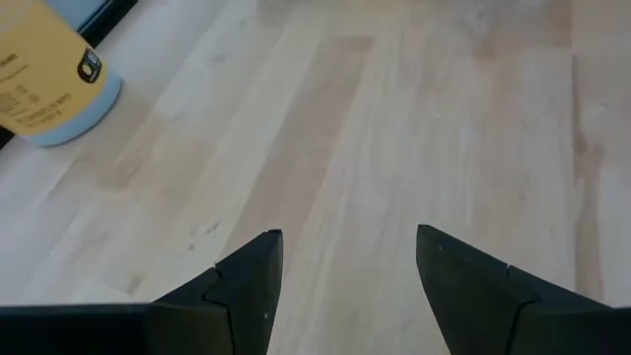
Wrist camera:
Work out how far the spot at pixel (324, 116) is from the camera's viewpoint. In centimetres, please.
23.8 cm
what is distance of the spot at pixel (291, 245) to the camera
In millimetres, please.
192 mm
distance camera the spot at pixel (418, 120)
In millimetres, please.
215 mm
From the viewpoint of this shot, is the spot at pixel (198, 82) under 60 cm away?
yes
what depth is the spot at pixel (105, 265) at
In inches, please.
8.6 in
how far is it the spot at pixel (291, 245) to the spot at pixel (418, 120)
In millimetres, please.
117 mm
